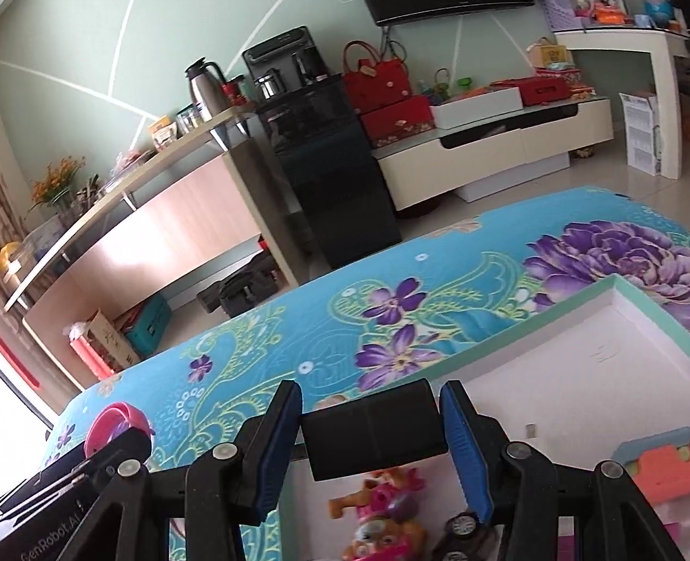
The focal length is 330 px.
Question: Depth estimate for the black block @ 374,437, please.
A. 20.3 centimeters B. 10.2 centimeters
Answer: B

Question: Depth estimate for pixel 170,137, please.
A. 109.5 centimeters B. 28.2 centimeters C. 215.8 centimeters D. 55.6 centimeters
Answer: A

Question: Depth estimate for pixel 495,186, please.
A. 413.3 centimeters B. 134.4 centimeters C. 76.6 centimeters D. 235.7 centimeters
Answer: B

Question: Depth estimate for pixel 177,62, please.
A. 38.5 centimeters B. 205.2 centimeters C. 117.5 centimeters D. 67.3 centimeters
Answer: C

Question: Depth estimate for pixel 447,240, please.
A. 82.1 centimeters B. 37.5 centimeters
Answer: B

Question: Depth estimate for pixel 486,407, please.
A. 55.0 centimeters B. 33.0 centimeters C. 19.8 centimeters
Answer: C

